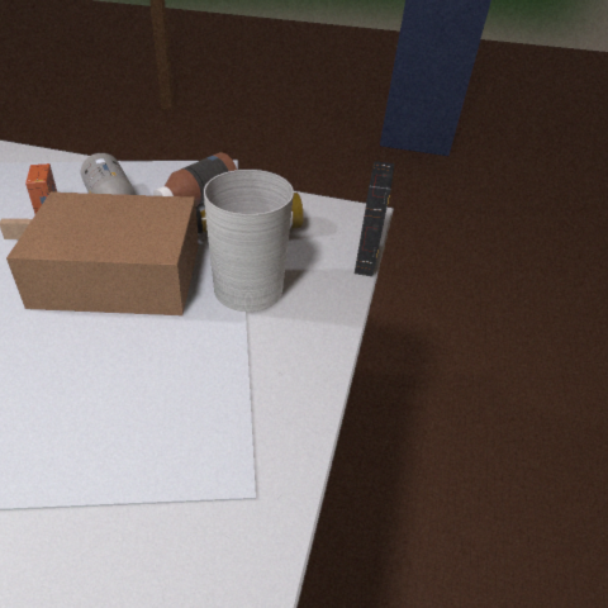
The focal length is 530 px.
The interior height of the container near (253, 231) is 12 centimetres.
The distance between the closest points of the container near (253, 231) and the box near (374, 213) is 9 centimetres.
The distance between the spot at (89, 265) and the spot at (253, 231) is 17 centimetres.
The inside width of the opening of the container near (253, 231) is 9 centimetres.
